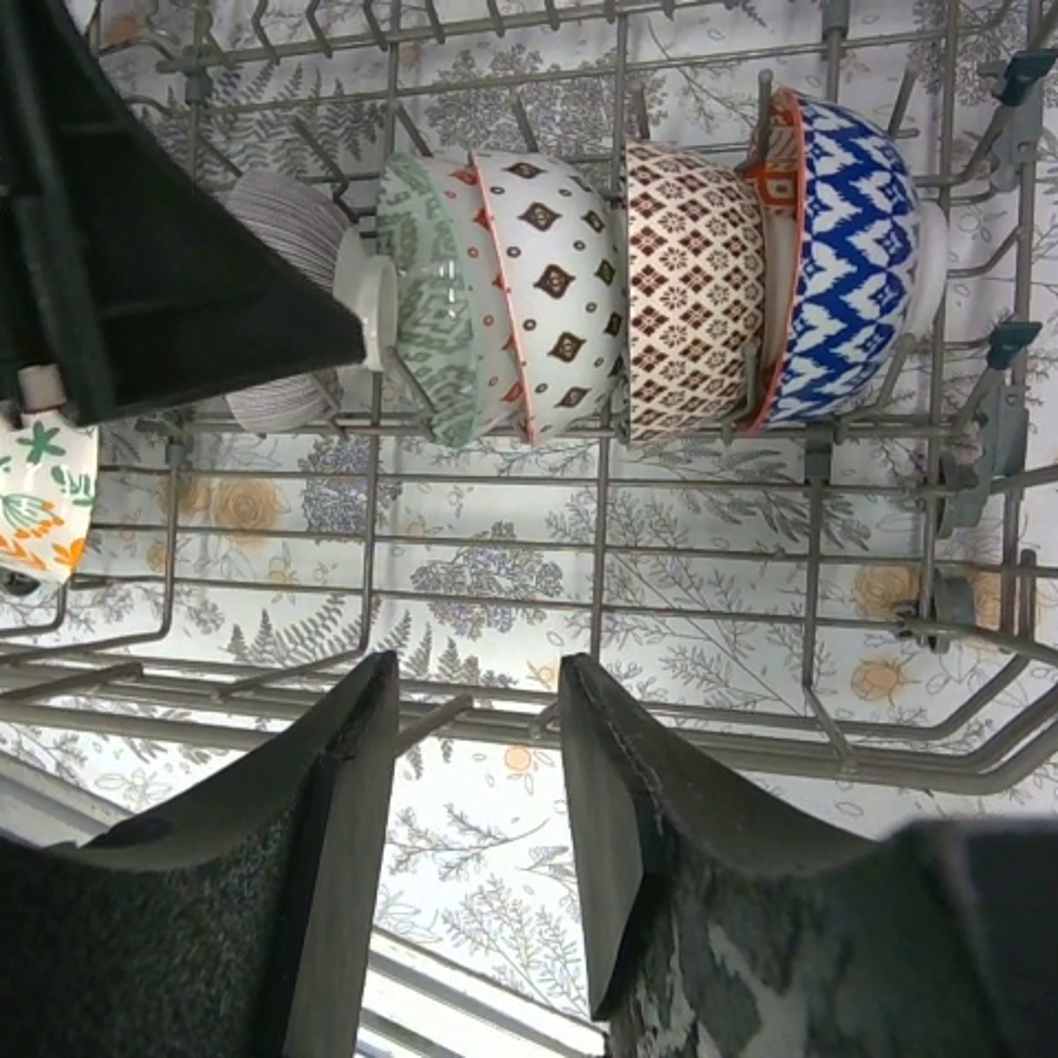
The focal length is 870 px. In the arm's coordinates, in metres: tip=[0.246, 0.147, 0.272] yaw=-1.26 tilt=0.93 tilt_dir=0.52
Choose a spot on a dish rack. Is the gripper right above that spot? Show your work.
Dish rack: at (942, 424)
Where the gripper would land: (640, 592)
Offset right in the picture ≈ 0.122 m
Offset up in the picture ≈ 0.068 m
Picture right, in the arm's axes = (cos(yaw), sin(yaw)) = (cos(-1.26), sin(-1.26)) = (0.306, -0.952)
Picture up, in the arm's axes = (-sin(yaw), cos(yaw)) = (0.952, 0.306)
Move = offset right × picture right + offset up × picture up = 0.122 × (0.306, -0.952) + 0.068 × (0.952, 0.306) = (0.102, -0.095) m
Goal = tip + move = (0.246, 0.147) + (0.102, -0.095) = (0.348, 0.052) m
Length of the move = √(0.102² + (-0.095)²) = 0.139 m
Lined up (within 0.02 m)? 0.139 ≥ 0.02, so no
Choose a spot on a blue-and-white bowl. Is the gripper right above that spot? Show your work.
Blue-and-white bowl: at (862, 208)
Where the gripper would land: (640, 592)
Offset right in the picture ≈ 0.080 m
Offset up in the picture ≈ 0.119 m
Picture right, in the arm's axes = (cos(yaw), sin(yaw)) = (cos(-1.26), sin(-1.26)) = (0.306, -0.952)
Picture up, in the arm's axes = (-sin(yaw), cos(yaw)) = (0.952, 0.306)
Move = offset right × picture right + offset up × picture up = 0.080 × (0.306, -0.952) + 0.119 × (0.952, 0.306) = (0.138, -0.040) m
Goal = tip + move = (0.246, 0.147) + (0.138, -0.040) = (0.384, 0.107) m
Length of the move = √(0.138² + (-0.040)²) = 0.144 m
Lined up (within 0.02 m)? 0.144 ≥ 0.02, so no
